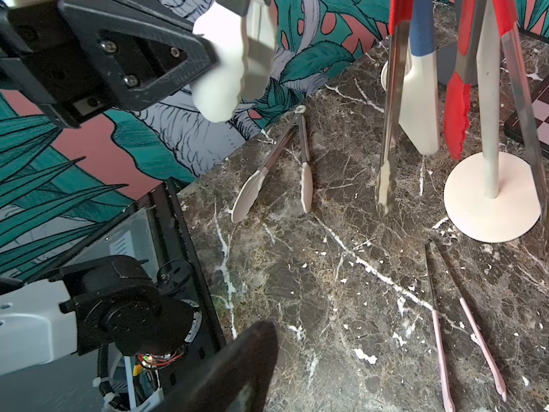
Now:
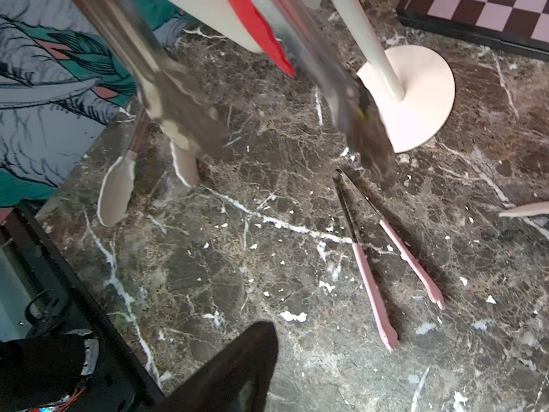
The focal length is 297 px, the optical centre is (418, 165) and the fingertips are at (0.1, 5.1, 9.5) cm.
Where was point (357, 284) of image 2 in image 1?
[426, 347]
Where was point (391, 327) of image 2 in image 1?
[452, 400]
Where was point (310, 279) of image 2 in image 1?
[386, 327]
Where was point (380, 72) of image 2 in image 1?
[487, 168]
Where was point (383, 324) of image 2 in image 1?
[448, 396]
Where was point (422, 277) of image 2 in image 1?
[491, 364]
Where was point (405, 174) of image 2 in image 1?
[486, 263]
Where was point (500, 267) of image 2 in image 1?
out of view
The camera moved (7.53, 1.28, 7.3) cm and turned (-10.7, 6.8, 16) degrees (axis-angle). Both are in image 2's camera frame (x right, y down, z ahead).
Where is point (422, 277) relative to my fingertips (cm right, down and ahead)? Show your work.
Same point in image 1: (491, 364)
Lens distortion: small
With the camera's turn undone = (491, 364) rotated by (10.7, -6.8, -16) degrees = (488, 269)
Parallax in x = 488 - 422 = 66 px
Pixels from centre = 488 - 418 = 70 px
Depth = (focal length · move right - pixels from centre · move ahead) / parallax = (297 · 7.53 - 70 · 7.3) / 66 = (2236.41 - 511) / 66 = 1725.41 / 66 = 26.1 cm
Right of the camera ≈ 0.3 cm
Down from the camera ≈ 9.2 cm
Offset = (right, down, depth) - fingertips = (0.3, 9.2, 26.1) - (0.1, 5.1, 9.5) = (0.2, 4.1, 16.6) cm
Between the fingers? no
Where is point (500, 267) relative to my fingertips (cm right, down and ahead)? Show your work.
Same point in image 1: out of view, so can't triangulate
Estimated depth ≈ 27.9 cm
Right of the camera ≈ 7.7 cm
Down from the camera ≈ 8.9 cm
Offset = (right, down, depth) - fingertips = (7.7, 8.9, 27.9) - (0.1, 5.1, 9.5) = (7.6, 3.8, 18.4) cm
Between the fingers? no
